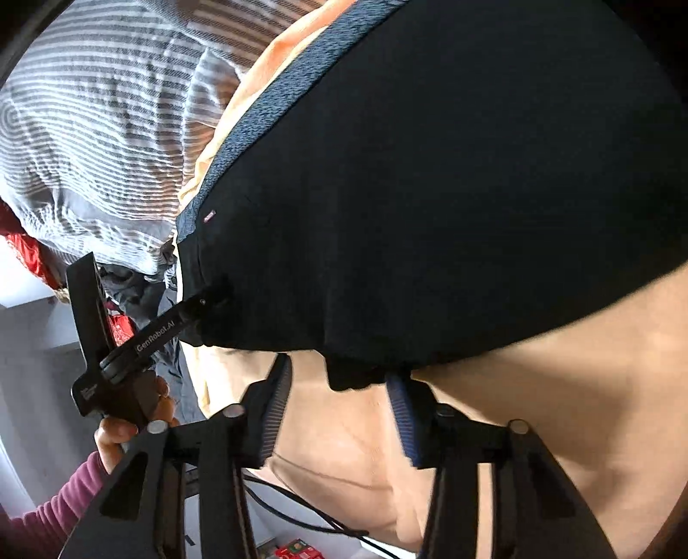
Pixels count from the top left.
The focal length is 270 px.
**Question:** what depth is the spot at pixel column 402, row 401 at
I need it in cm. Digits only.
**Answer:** 9.0

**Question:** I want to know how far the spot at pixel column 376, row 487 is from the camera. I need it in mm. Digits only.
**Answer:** 159

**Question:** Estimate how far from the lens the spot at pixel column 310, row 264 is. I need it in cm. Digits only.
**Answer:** 17.0

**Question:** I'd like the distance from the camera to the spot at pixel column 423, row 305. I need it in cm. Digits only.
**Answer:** 12.7

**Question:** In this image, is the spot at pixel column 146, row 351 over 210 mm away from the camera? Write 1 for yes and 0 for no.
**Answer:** 0

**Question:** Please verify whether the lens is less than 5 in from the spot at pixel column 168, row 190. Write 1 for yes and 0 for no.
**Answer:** 0

